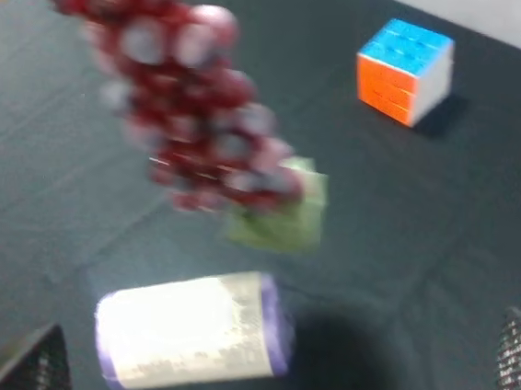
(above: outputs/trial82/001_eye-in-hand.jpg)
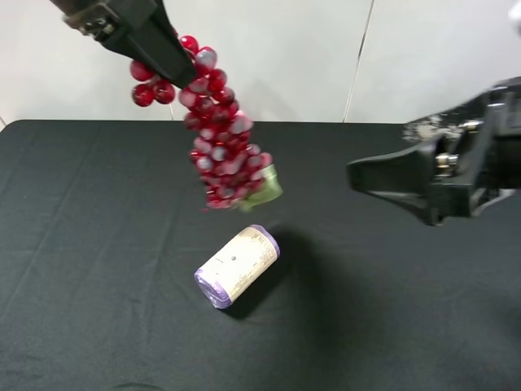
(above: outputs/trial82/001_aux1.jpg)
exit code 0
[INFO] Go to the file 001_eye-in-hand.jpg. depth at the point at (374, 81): 45cm
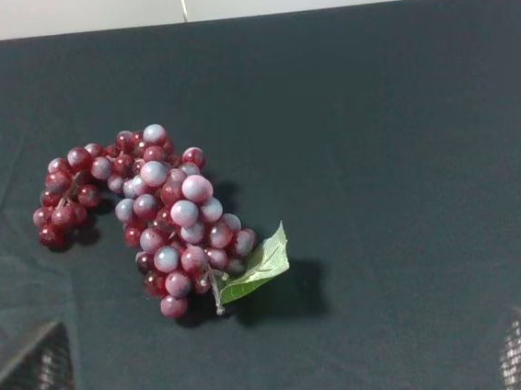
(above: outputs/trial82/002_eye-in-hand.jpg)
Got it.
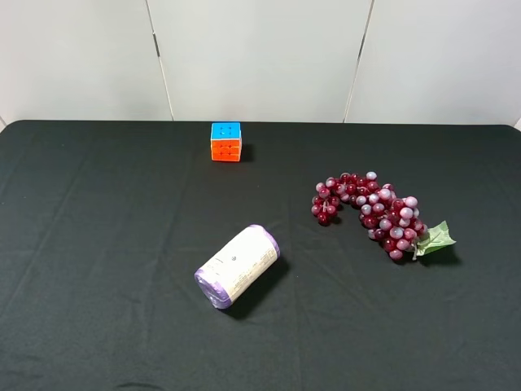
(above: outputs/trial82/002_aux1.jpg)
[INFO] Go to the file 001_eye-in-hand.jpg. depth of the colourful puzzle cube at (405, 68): 43cm
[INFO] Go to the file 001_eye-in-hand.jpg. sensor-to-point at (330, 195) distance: 44cm
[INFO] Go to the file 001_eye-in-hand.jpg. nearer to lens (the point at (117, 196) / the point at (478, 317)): the point at (478, 317)
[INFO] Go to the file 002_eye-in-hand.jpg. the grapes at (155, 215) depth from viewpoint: 41cm
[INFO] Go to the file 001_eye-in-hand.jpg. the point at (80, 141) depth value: 53cm
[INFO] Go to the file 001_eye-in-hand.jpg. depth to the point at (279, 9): 58cm
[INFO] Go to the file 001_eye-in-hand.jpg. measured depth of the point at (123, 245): 45cm
